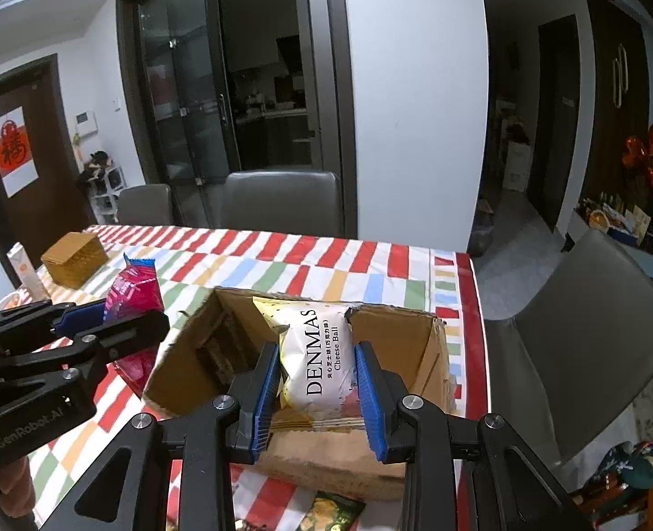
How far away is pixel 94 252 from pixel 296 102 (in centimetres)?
336.2

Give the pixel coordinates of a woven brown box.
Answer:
[73, 258]

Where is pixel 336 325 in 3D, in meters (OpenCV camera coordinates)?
(0.004, 0.024, 0.109)

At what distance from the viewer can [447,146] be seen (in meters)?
1.080

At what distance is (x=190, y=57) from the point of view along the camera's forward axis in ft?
3.876

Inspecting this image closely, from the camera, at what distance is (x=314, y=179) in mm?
716

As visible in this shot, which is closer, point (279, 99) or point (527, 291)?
point (527, 291)

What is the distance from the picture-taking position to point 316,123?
144.7 cm

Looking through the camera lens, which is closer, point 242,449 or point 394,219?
point 242,449

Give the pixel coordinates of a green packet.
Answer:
(326, 520)

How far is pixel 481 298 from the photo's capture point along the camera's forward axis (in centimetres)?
143.9

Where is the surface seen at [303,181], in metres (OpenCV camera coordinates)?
(-0.061, -0.225, 0.724)

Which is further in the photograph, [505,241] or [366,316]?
[505,241]

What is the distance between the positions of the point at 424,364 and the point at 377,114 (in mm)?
1138

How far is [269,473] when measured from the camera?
0.210 metres

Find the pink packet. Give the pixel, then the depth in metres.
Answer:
(133, 288), 0.113 metres

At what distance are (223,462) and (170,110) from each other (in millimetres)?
2014

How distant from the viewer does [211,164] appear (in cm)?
163.8

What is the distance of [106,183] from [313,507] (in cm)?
232.5

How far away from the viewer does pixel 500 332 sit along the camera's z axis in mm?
647
